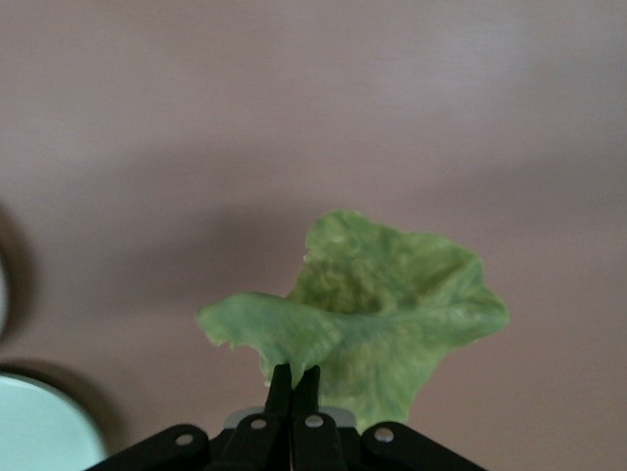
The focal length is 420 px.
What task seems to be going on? The gripper seems to be picking up or moving a piece of lettuce.
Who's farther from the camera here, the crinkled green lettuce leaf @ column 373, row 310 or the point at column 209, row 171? The point at column 209, row 171
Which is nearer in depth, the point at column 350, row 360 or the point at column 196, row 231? The point at column 350, row 360
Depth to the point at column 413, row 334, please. 6.5 inches
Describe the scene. A black gripper reaches in from the bottom of the photo, with its closed tips at a crinkled green lettuce leaf. Behind it is a plain, brownish-pink surface with soft shadows. Parts of two pale, rounded objects show at the left edge, the lower one a light mint colour.
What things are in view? A green lettuce leaf, a black gripper, and parts of two pale rounded objects at the left edge are in view over a plain brownish surface.
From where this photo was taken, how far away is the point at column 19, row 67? 14.1 inches
